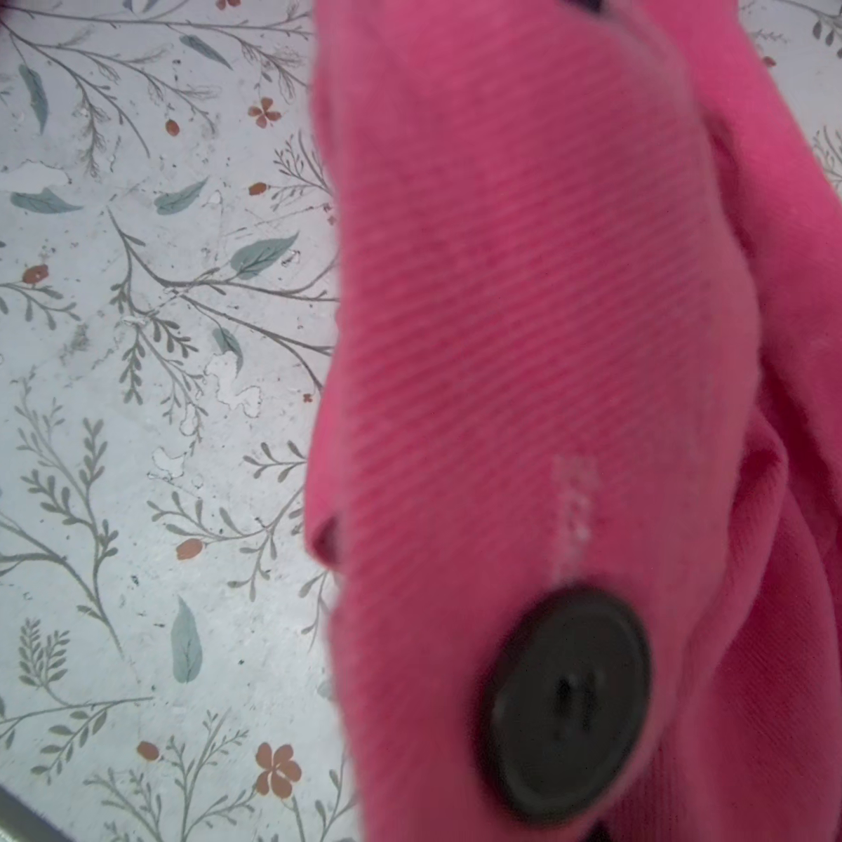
1. gap between jaw tips and the black button at (542, 758)? No need to be exact.
35 millimetres
